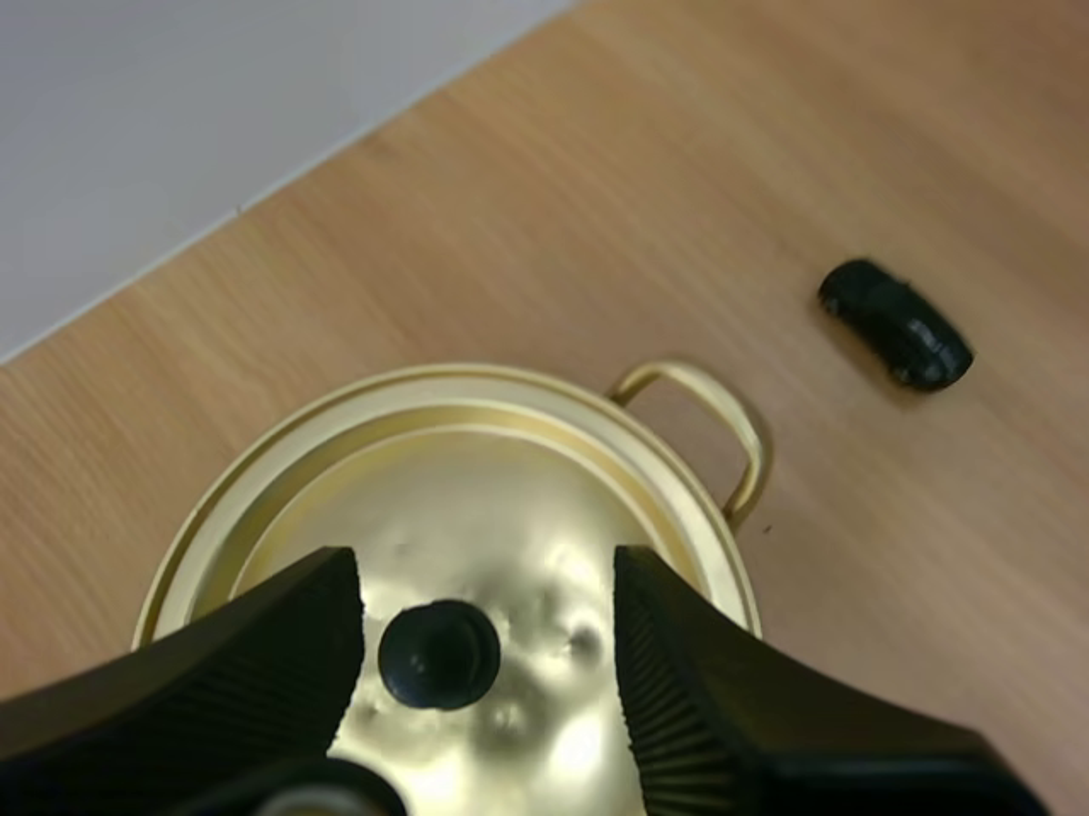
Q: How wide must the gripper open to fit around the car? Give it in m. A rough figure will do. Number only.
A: 0.03
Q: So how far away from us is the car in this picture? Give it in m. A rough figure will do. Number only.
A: 0.27
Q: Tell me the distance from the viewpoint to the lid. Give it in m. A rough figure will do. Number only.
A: 0.20
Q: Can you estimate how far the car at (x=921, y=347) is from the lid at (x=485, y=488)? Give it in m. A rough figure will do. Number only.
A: 0.19
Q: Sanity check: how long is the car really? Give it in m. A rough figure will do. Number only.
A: 0.07
